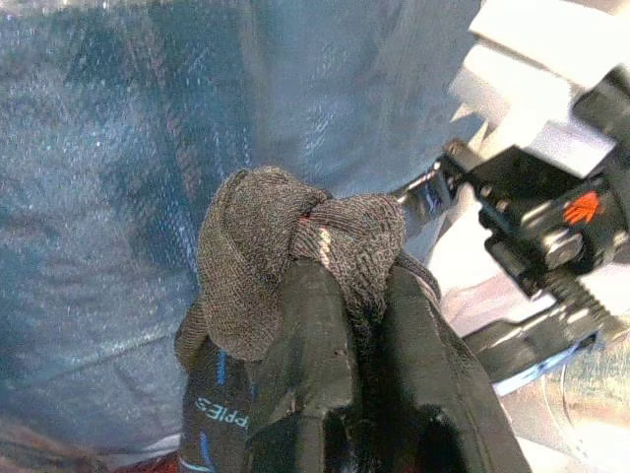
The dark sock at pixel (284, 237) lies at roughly 9 cm from the camera.
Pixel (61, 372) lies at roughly 26 cm from the camera.
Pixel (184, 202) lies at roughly 21 cm from the camera.
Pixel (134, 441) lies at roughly 38 cm from the camera.
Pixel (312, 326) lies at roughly 6 cm from the camera.
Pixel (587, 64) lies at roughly 9 cm from the camera.
